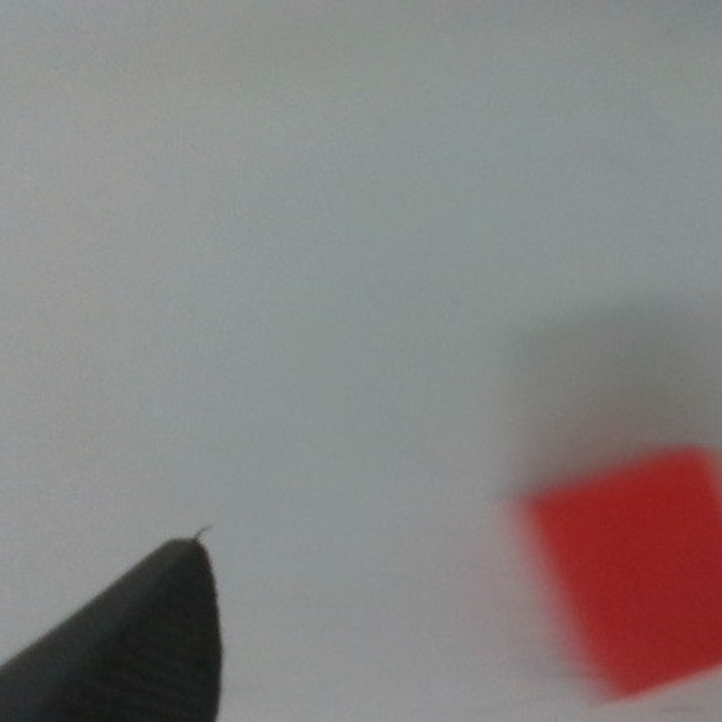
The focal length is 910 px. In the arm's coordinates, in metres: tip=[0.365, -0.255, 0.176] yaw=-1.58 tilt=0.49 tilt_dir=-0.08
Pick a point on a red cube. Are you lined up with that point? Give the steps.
Red cube: pixel (650, 568)
Where the gripper would land: (476, 514)
Gap right in the picture ≈ 0.045 m
Gap up in the picture ≈ -0.015 m
Picture right, in the arm's axes = (cos(yaw), sin(yaw)) = (cos(-1.58), sin(-1.58)) = (-0.009, -1.000)
Picture up, in the arm's axes = (-sin(yaw), cos(yaw)) = (1.000, -0.009)
Move = gap right · picture right + gap up · picture up = 0.045 · (-0.009, -1.000) + (-0.015) · (1.000, -0.009) = (-0.015, -0.045) m
Target = tip + move = (0.365, -0.255) + (-0.015, -0.045) = (0.350, -0.300) m
Distance to move = √((-0.015)² + (-0.045)²) = 0.047 m
Lined up (within 0.02 m)? 0.047 ≥ 0.02, so no
